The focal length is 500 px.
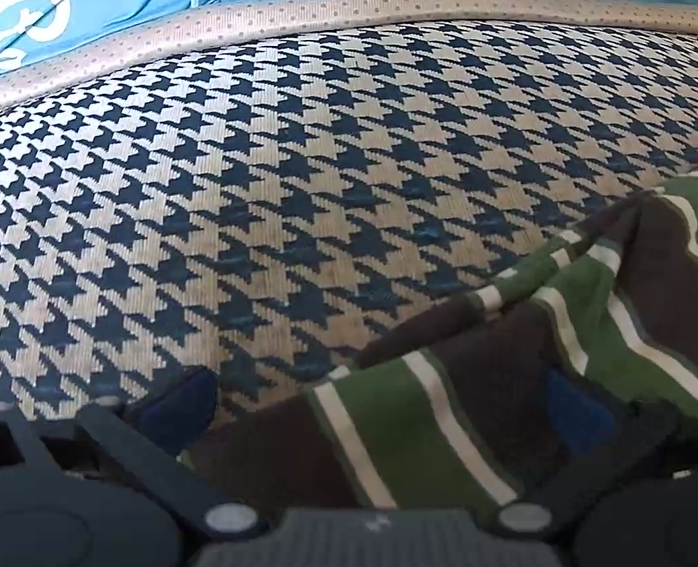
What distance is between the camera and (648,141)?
21.1cm

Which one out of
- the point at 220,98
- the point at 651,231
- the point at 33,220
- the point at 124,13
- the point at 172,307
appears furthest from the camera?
the point at 124,13

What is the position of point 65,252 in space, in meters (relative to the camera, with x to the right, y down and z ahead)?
(-0.123, -0.012, 0.190)

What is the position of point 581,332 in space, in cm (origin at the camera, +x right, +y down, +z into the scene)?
(7.2, 1.6, 14.3)

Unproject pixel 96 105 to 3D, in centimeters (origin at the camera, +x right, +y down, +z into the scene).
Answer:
(-14.9, -10.1, 25.0)

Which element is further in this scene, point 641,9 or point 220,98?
point 641,9

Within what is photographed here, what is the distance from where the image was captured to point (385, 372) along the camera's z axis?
14.3cm

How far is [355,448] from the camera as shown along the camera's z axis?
133 mm

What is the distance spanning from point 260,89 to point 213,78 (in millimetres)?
34

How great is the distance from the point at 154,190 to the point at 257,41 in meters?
0.136

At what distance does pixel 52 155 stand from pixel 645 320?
0.928ft

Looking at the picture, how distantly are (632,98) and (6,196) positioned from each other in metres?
0.345

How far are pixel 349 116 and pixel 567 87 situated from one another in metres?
0.122

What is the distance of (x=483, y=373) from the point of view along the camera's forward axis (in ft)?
0.458

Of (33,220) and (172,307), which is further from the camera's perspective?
(33,220)

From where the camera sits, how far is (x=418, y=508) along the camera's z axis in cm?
12.6

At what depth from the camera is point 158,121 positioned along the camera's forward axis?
9.19 inches

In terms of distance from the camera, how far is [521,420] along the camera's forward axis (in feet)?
0.439

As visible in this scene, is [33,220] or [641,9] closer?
[33,220]

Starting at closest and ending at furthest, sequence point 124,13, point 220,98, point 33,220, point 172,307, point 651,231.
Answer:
point 651,231
point 172,307
point 33,220
point 220,98
point 124,13

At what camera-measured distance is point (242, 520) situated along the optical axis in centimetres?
6.0

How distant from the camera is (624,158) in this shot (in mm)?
205

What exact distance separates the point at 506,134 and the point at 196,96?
16.1 centimetres
